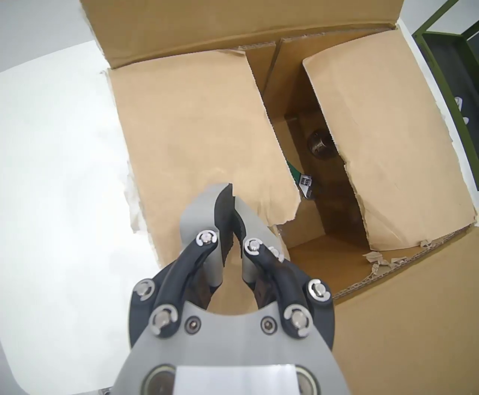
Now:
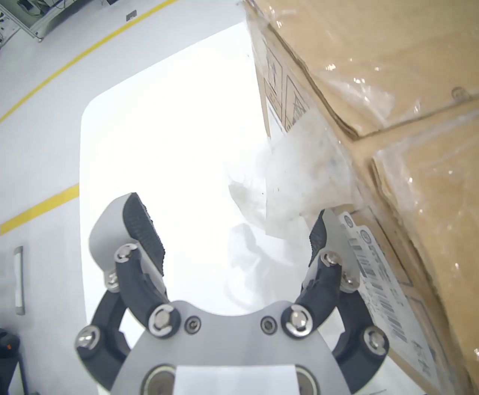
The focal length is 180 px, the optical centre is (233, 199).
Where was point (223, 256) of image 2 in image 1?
[117, 251]
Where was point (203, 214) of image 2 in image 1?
[98, 215]
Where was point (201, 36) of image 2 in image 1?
out of view
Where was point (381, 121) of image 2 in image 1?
[156, 196]
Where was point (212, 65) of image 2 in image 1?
hidden
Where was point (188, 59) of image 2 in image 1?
[89, 54]
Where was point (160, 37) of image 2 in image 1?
out of view
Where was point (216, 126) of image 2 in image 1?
[114, 133]
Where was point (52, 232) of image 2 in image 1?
out of view
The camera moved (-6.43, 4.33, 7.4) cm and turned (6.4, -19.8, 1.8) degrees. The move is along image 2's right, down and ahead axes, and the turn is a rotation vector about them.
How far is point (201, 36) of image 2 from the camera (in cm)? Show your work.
In image 1: out of view, so can't triangulate
Depth by eye ~ 120.1 cm
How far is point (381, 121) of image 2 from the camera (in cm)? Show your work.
In image 1: (156, 196)
Lens distortion: too large to triangulate
Depth by eye ~ 6.4 cm
